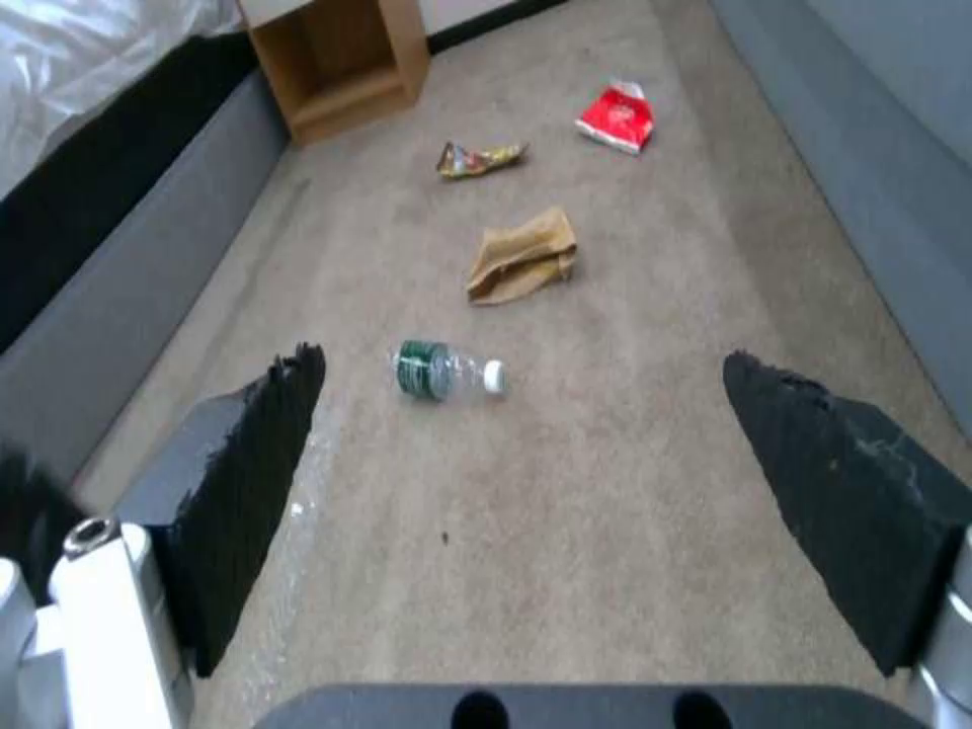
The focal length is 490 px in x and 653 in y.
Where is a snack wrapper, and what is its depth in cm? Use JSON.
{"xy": [480, 159], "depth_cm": 107.6}
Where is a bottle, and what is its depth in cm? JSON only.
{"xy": [446, 372], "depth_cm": 66.4}
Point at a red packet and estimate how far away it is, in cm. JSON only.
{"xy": [619, 117], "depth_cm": 95.0}
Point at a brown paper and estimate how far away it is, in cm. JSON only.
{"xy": [522, 257], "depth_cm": 75.3}
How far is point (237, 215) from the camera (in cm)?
130.5
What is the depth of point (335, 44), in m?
1.66
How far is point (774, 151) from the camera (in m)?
0.79
